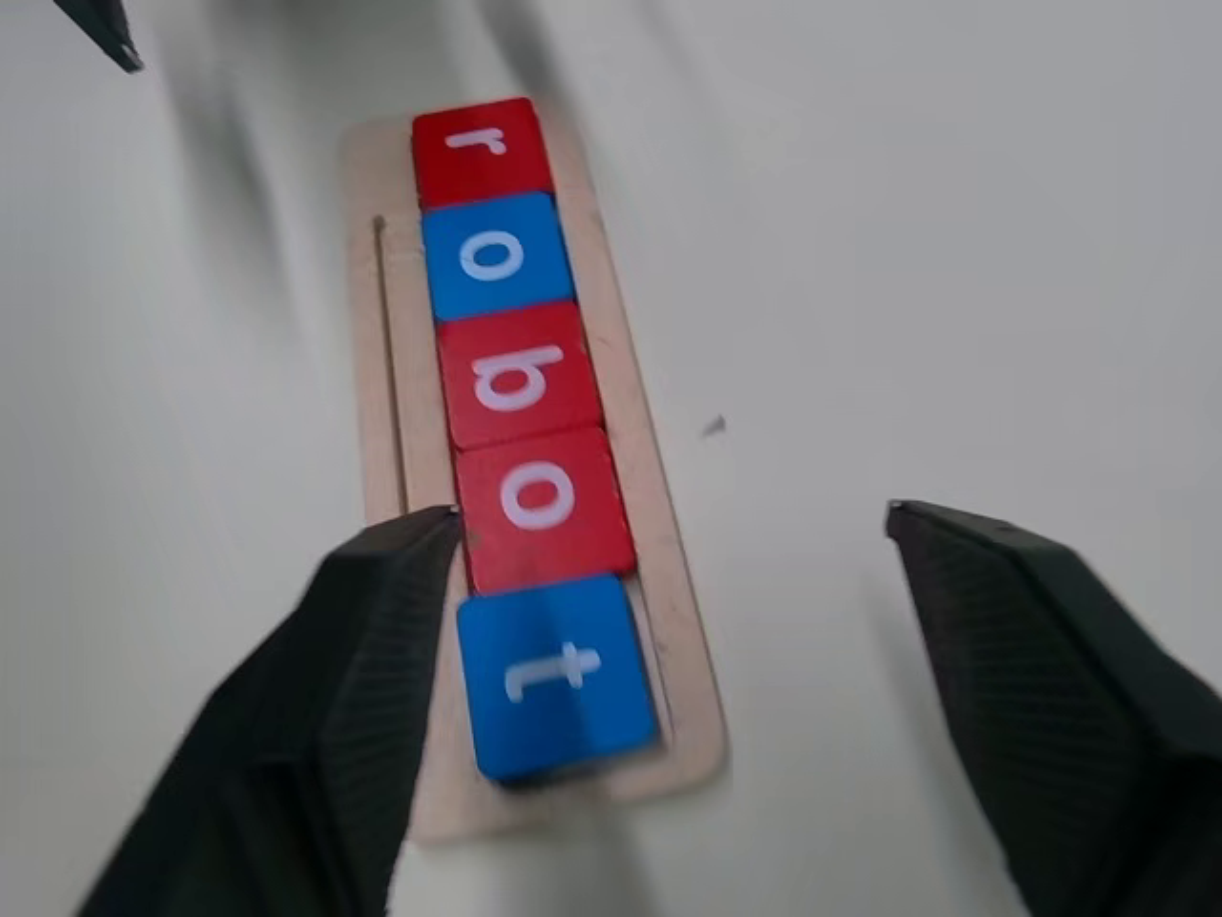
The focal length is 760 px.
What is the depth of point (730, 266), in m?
0.19
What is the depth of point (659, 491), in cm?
16.2
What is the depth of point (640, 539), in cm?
15.7
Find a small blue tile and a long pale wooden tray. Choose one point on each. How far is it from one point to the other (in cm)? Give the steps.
Small blue tile: pixel (558, 688), depth ~ 13.5 cm
Long pale wooden tray: pixel (405, 447), depth ~ 16.5 cm
Offset in the image plane ~ 5.6 cm
Depth offset = 16.5 - 13.5 = 3.0 cm
Total distance = sqrt(offset in the image plane**2 + depth offset**2) = sqrt(5.6**2 + 3.0**2) = 6.4 cm
